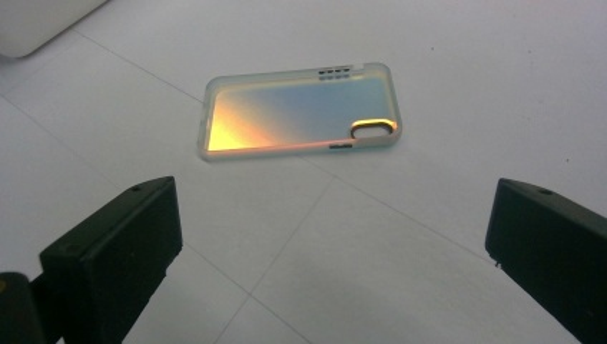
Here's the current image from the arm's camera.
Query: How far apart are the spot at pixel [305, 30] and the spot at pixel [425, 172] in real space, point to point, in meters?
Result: 0.171 meters
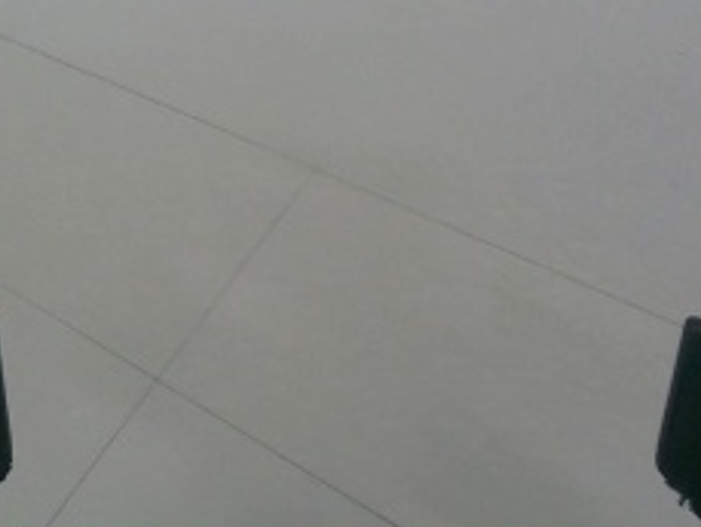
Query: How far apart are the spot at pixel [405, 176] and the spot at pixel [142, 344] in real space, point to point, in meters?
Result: 0.107 meters
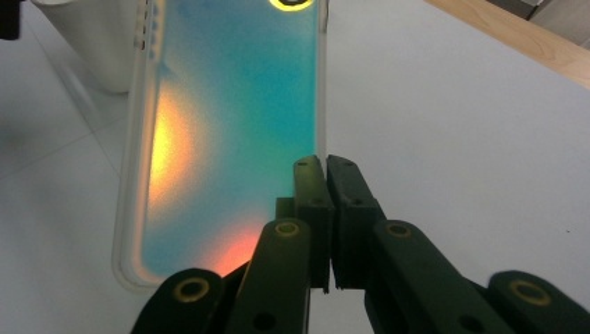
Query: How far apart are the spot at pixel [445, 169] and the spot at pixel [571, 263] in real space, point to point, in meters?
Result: 0.101 meters
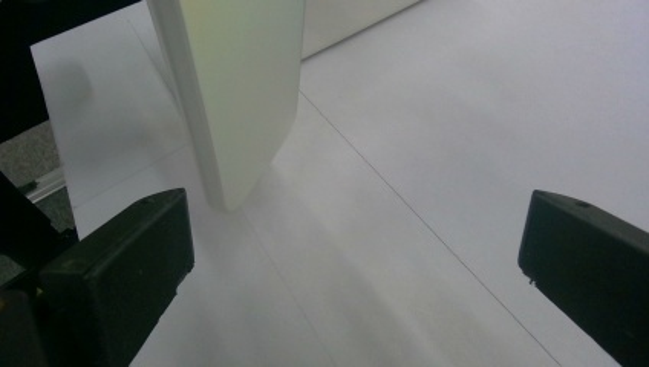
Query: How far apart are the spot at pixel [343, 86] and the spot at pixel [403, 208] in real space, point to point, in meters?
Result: 0.123 meters
